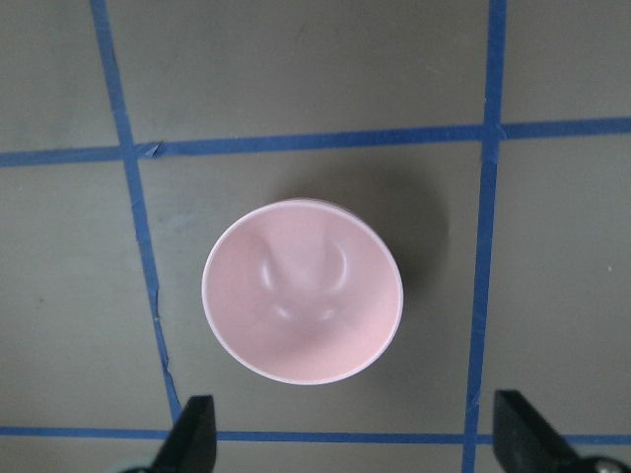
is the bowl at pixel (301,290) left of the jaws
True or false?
True
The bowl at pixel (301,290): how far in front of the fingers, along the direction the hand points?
165mm
